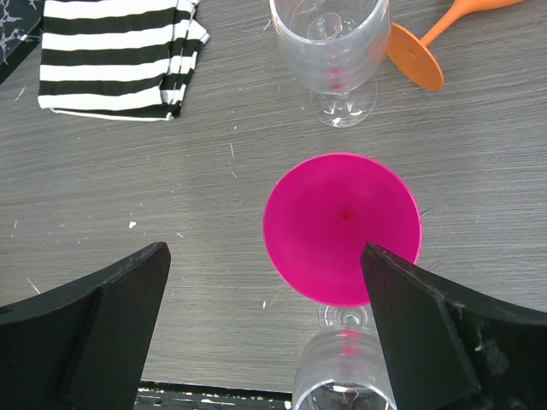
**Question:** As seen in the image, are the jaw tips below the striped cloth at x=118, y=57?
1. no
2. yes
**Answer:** 2

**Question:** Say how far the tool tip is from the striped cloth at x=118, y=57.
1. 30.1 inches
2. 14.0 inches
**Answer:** 2

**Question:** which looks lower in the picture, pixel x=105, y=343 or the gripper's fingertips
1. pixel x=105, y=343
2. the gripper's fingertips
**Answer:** 1

